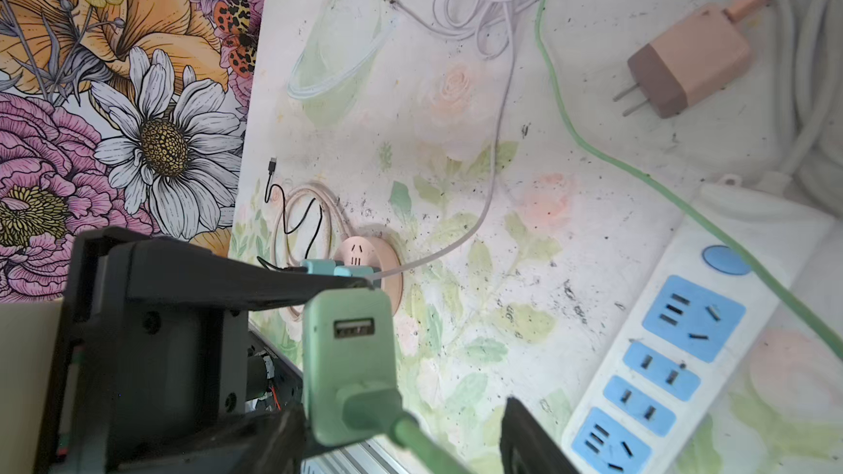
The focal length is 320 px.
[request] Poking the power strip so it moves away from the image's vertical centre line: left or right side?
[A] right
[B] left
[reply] [B]
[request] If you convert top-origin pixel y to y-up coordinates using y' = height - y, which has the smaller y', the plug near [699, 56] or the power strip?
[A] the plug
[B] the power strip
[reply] [B]
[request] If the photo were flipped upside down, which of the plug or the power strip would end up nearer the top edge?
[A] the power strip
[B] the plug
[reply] [A]
